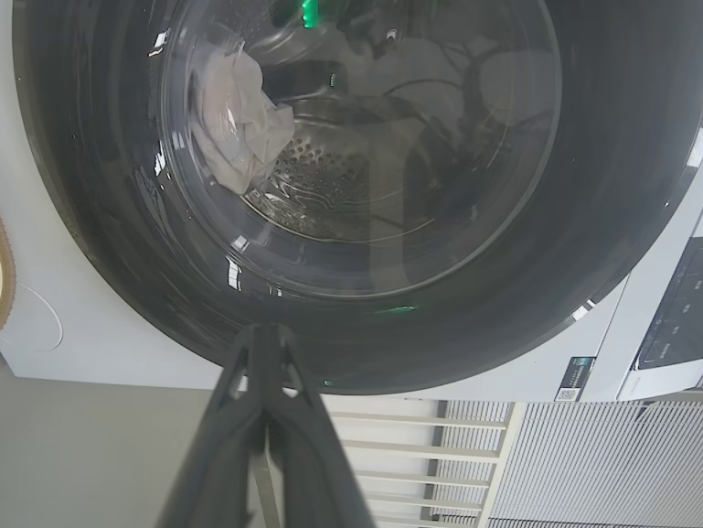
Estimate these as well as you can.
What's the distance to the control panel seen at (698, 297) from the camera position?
approximately 40.6 centimetres
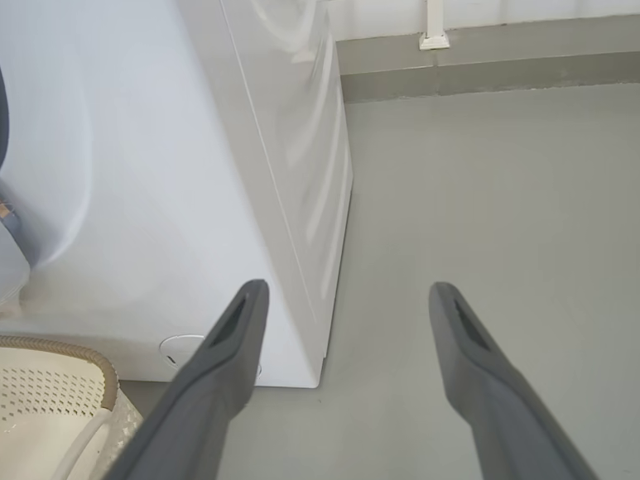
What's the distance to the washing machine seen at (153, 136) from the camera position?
approximately 22.6 centimetres
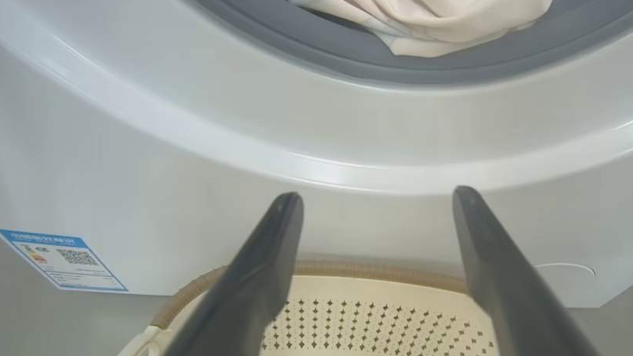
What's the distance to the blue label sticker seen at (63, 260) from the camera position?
approximately 34.3 centimetres
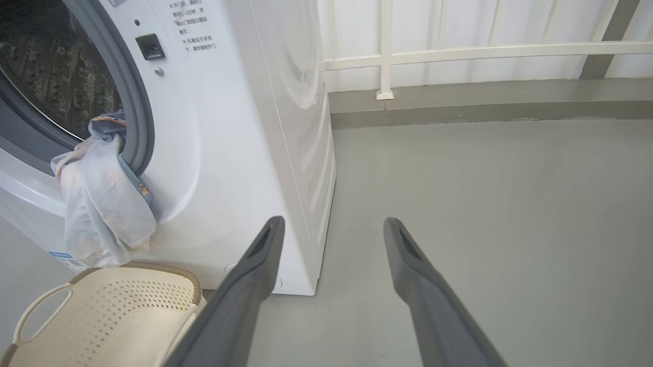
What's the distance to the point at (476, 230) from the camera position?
approximately 51.5 centimetres
